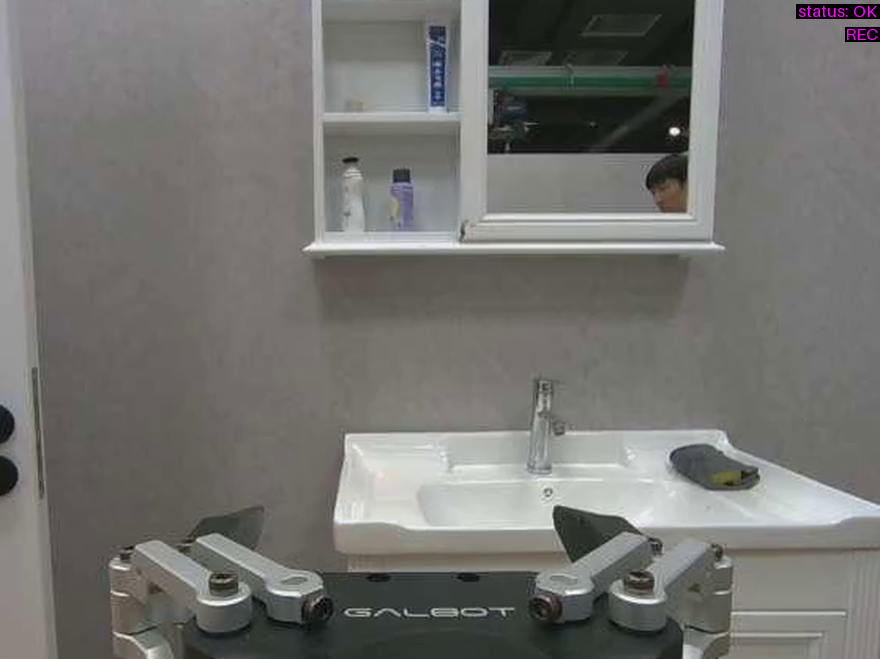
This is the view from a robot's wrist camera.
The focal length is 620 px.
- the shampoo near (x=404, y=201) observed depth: 119.1 centimetres
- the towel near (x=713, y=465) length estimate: 15.4 centimetres
